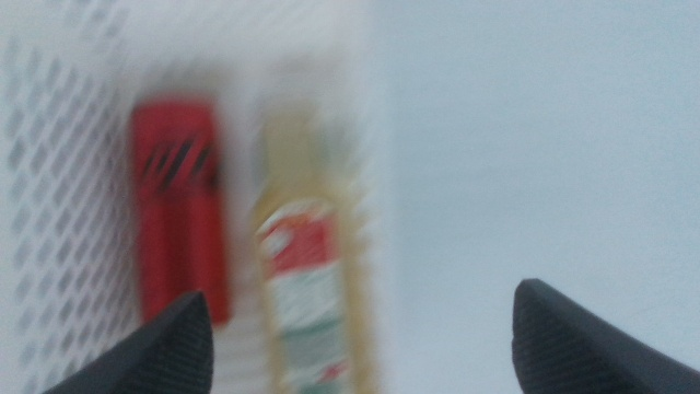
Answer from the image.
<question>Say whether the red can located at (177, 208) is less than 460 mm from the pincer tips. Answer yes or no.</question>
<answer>Yes</answer>
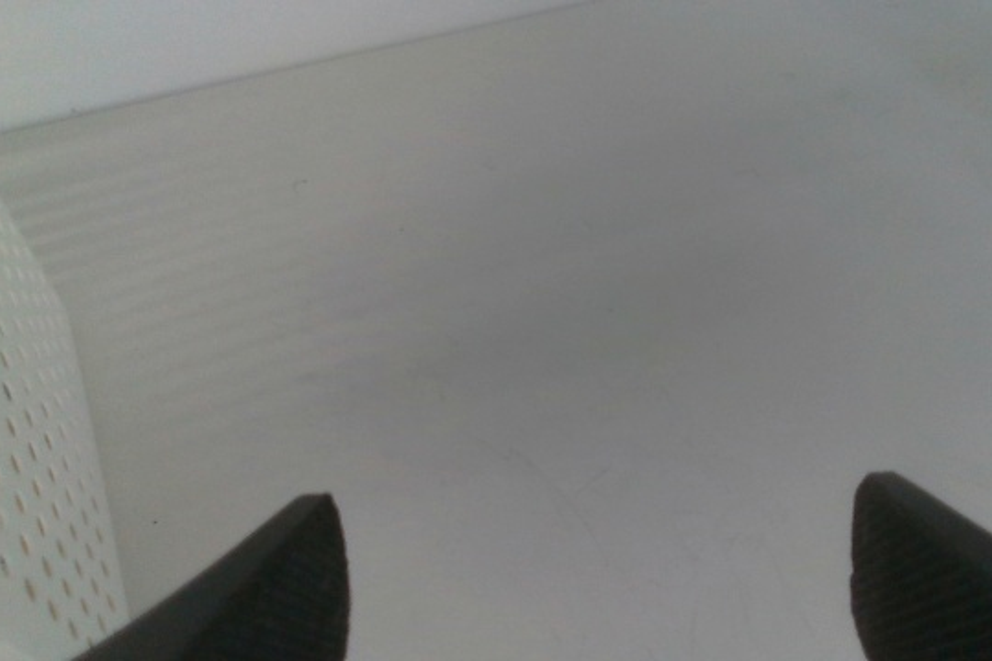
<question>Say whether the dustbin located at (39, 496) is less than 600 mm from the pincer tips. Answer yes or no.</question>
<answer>Yes</answer>
